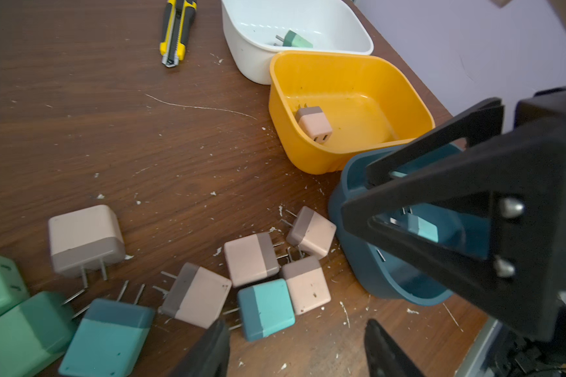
> how far is the hand from the yellow bin at column 369, row 98 at the finger tips
In mm, please.
Estimated at 416mm.
